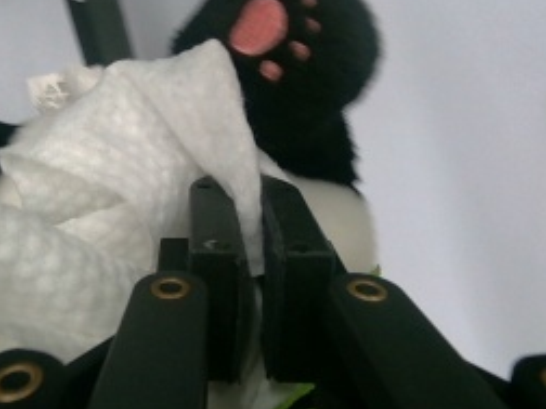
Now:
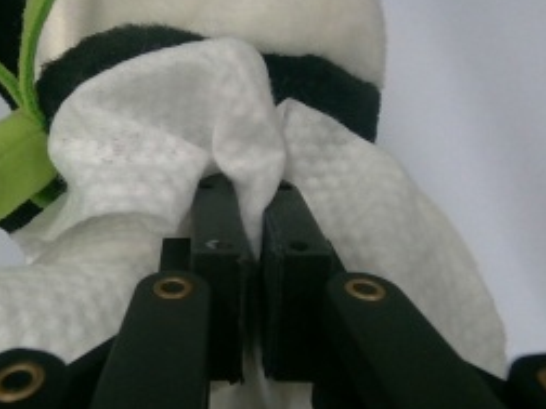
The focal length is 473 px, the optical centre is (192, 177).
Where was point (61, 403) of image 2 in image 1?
on the gripper
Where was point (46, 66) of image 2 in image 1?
moved
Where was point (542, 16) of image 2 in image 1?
[515, 94]
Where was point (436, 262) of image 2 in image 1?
hidden
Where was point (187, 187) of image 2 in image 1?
hidden
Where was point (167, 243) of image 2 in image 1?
on the gripper
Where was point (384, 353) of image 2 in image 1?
on the gripper
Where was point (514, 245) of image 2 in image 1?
[471, 322]
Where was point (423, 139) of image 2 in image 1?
[397, 208]
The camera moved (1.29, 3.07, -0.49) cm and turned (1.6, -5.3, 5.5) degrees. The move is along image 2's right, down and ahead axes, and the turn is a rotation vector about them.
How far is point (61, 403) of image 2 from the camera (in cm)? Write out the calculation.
Same point in image 1: it moves with the camera, so can't triangulate
Depth ≈ 5.3 cm
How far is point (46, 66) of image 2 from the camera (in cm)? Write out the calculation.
Same point in image 1: it moved, so can't triangulate
Depth ≈ 12.5 cm
